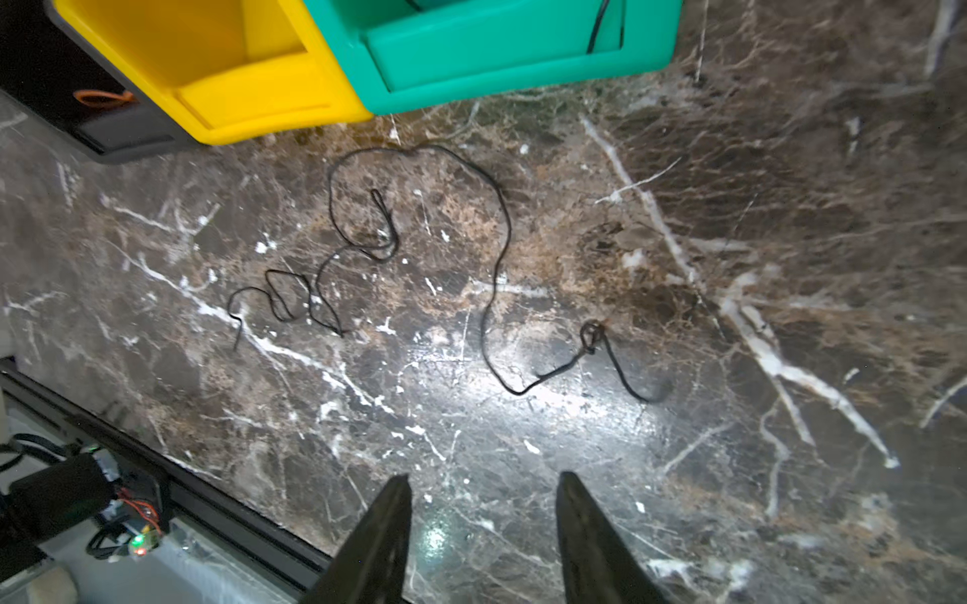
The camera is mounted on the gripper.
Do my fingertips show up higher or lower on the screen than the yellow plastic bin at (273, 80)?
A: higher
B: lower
B
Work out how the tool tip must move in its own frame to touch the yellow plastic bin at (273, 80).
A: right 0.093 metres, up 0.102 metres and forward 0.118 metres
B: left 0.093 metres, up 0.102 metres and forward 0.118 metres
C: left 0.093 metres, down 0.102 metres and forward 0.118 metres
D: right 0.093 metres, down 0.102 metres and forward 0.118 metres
B
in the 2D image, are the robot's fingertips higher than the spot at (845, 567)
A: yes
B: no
A
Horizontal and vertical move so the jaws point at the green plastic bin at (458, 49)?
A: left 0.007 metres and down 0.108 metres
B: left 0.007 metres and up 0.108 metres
B
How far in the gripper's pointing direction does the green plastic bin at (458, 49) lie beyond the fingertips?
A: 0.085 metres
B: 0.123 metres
A
